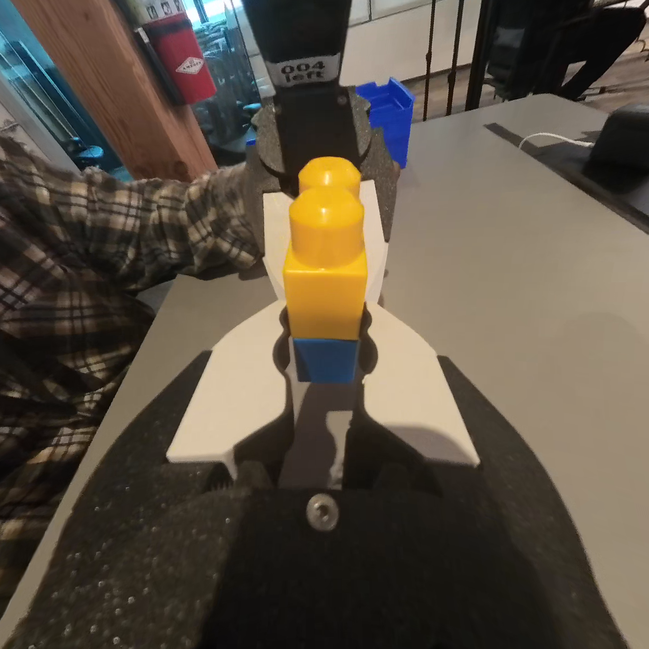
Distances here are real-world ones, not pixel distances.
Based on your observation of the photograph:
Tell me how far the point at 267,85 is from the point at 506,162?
4.573 metres

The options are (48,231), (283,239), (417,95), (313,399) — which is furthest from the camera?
(417,95)

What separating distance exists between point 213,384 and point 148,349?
30.2 centimetres

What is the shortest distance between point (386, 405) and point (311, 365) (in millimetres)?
74

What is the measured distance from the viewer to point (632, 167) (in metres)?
0.363

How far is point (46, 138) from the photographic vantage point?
1670 mm

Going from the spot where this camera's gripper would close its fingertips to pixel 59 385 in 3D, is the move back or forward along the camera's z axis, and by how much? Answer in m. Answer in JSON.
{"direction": "forward", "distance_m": 0.157}

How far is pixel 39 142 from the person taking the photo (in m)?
1.643

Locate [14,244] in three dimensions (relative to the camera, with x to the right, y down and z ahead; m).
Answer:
(-0.323, -0.083, 0.284)

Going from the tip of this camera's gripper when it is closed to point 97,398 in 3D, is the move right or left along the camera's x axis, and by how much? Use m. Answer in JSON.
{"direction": "left", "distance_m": 0.254}

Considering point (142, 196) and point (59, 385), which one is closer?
point (59, 385)

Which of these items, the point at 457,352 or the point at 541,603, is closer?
the point at 541,603

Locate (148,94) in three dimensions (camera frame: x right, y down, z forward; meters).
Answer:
(-0.392, -0.514, 0.607)

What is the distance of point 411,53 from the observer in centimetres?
384.7

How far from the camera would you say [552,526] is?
0.169ft

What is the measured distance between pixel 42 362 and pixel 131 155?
65.1 cm

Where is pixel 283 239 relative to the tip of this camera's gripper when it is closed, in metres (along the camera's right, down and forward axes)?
(-0.026, -0.045, 0.031)

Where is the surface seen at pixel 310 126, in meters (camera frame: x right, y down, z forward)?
(-0.009, -0.123, 0.170)

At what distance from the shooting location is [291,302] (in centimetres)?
11.1

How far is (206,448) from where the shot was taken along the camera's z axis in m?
0.064

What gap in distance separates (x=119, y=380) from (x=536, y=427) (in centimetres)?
43.0

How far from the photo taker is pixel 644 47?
2.999 meters

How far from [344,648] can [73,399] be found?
0.385 metres

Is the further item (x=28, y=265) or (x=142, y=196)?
(x=142, y=196)

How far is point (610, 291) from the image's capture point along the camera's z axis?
252mm

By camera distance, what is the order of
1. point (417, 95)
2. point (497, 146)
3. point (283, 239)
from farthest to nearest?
point (417, 95), point (497, 146), point (283, 239)

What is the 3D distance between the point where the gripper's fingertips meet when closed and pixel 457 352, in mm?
159
